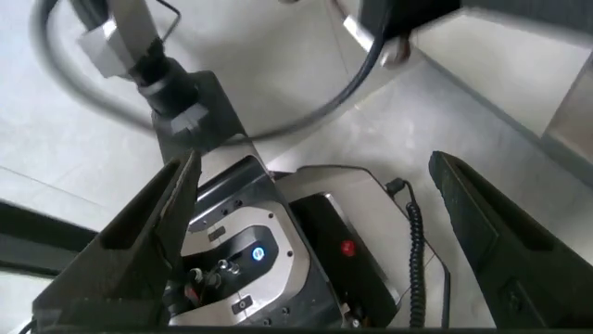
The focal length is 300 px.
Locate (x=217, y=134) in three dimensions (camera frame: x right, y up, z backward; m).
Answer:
(-0.133, 0.054, -0.512)

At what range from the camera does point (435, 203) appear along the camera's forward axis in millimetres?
771

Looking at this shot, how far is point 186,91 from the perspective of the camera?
512mm

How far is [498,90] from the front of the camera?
0.679 meters

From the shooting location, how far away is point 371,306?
0.506 meters

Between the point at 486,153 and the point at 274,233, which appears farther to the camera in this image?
the point at 486,153

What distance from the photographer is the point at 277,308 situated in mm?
371

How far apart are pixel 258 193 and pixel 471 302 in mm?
544

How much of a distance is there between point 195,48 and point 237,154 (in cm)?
30.4

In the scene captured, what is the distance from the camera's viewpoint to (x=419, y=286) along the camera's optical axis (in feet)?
1.578

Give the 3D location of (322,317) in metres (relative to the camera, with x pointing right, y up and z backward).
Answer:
(0.031, -0.178, -0.355)

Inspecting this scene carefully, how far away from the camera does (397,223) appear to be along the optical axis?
1.781 feet

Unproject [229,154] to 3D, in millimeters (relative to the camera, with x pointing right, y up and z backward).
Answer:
(-107, 18, -488)

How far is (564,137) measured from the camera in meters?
0.628

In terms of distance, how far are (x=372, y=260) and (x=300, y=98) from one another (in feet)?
1.662

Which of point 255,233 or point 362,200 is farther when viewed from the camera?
point 362,200

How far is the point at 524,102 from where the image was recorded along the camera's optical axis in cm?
63.5

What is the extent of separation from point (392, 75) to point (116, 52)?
804 mm

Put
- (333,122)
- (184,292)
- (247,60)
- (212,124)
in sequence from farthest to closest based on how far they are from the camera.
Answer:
(333,122)
(247,60)
(212,124)
(184,292)

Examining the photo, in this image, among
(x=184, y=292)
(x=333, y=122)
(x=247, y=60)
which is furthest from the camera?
(x=333, y=122)

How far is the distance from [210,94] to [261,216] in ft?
0.858

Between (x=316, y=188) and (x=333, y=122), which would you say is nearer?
(x=316, y=188)

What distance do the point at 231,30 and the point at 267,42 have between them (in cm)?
9.1
